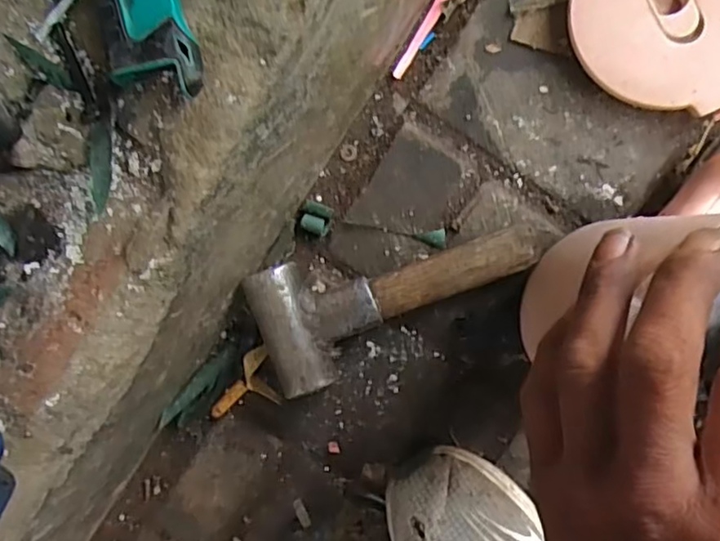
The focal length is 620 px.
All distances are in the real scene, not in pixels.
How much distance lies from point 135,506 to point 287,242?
244mm

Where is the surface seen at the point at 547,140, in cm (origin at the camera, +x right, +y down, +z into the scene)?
(13.2, -9.1, 43.7)

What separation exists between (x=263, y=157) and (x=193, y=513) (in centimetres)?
29.8

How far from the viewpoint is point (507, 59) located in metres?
0.436

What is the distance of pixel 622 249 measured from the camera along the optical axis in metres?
0.225

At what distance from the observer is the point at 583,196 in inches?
17.17

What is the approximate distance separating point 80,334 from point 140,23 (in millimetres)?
156

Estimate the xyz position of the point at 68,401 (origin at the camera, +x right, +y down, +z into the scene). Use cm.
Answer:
(-15.4, 6.9, 32.9)

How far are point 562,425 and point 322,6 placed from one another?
207 millimetres

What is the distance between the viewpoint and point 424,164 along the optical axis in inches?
17.35

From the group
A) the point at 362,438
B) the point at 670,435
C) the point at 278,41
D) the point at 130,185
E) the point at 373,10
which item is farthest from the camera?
the point at 362,438

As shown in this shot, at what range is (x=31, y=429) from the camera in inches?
12.83

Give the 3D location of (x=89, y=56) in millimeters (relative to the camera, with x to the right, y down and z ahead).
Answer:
(-126, -100, 291)

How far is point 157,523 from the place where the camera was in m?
0.488

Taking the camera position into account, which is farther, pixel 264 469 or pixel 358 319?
pixel 264 469

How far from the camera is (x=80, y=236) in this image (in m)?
0.314

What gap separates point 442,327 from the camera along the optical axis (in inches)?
17.69

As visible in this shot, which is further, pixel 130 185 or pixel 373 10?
pixel 373 10

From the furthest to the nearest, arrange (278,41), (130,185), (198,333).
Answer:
(198,333), (130,185), (278,41)

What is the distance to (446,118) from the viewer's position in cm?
44.3

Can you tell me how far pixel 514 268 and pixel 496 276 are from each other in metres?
0.013

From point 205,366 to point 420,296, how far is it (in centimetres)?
17.2

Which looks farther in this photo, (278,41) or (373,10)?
(373,10)
